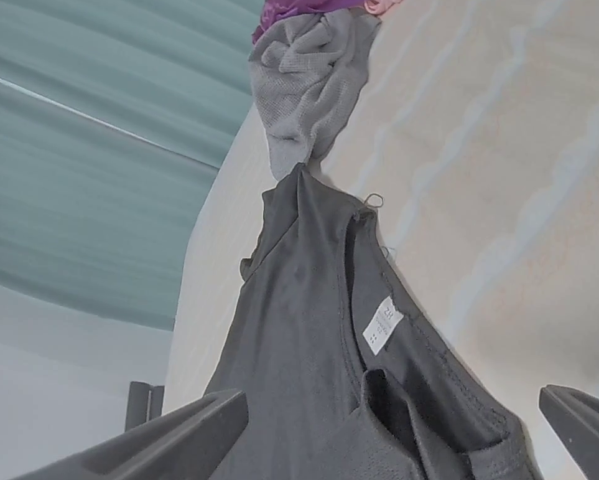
Prompt: Say the depth of the point at x=292, y=138. [cm] Answer in JSON.
Response: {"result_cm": 36.7}

Prompt: how far the point at x=547, y=65 from the point at x=125, y=108
[cm] Answer in JSON.
Response: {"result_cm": 186.8}

Prompt: What's the z-distance of the point at x=327, y=398 from the camera (cm)? Answer in JSON.
Response: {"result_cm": 21.8}

Prompt: What is the depth value of the point at x=330, y=160 (cm)? Answer in JSON.
Response: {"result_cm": 34.0}

Prompt: please estimate depth for the point at x=125, y=108
[cm] Answer in JSON.
Response: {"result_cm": 156.3}

Prompt: Distance, the point at x=292, y=138 to the point at x=556, y=305 (cm)? Answer in JSON.
Response: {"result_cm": 32.3}

Prompt: Can you tell how far the point at x=547, y=65 is from the camera (cm)? Answer in JSON.
Response: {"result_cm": 12.6}

